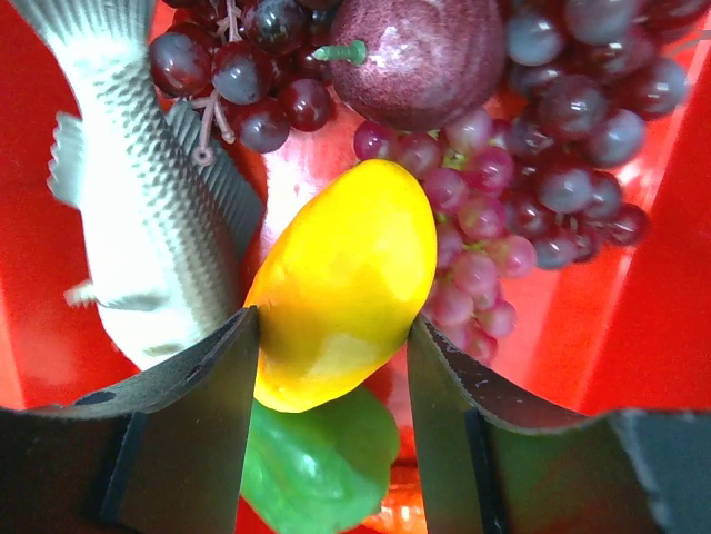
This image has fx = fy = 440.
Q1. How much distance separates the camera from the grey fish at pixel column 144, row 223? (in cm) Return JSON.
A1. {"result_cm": 14.3}

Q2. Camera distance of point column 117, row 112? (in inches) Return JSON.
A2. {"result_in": 5.0}

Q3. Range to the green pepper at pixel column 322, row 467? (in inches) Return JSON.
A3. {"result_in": 7.2}

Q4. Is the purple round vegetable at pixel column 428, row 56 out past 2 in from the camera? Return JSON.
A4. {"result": true}

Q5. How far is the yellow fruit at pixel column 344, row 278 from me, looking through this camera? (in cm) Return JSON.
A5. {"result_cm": 12.1}

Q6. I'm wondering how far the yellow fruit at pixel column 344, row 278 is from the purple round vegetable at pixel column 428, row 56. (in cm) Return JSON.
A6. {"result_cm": 6.7}

